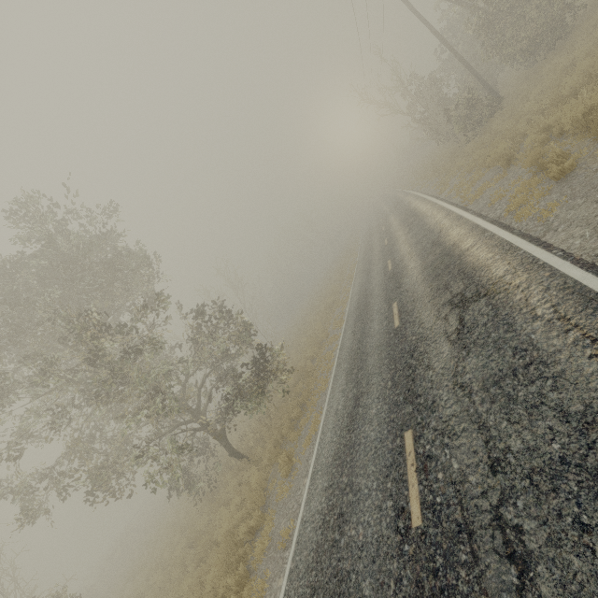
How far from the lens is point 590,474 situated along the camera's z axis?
287 cm

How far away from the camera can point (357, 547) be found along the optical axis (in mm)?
4715

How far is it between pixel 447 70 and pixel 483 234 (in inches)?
987

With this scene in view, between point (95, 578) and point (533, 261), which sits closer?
point (533, 261)

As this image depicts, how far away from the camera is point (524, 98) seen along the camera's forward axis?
1443 centimetres

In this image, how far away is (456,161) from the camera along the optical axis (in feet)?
60.6

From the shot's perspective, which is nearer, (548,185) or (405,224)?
(548,185)

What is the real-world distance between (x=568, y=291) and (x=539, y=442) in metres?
2.54

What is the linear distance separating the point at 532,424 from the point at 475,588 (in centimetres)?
186

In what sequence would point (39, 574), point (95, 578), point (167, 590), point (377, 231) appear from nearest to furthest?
1. point (167, 590)
2. point (377, 231)
3. point (95, 578)
4. point (39, 574)

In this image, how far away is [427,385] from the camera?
19.3ft

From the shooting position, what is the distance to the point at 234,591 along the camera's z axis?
23.3 ft

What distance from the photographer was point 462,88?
2158 centimetres

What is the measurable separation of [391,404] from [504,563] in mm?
3626

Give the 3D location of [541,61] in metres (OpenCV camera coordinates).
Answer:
(13.11, -12.86, 16.17)

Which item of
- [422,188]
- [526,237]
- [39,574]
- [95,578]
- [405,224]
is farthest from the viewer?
[39,574]

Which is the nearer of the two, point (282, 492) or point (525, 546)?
point (525, 546)

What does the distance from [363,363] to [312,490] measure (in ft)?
12.8

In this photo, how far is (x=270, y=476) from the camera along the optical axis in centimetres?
1090

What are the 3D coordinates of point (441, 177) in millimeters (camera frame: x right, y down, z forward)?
(9204, -7876, 19312)

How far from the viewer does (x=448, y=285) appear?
8.03 metres

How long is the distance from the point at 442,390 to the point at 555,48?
844 inches

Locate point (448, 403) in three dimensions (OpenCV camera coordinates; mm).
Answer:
(2537, 1773, 5090)
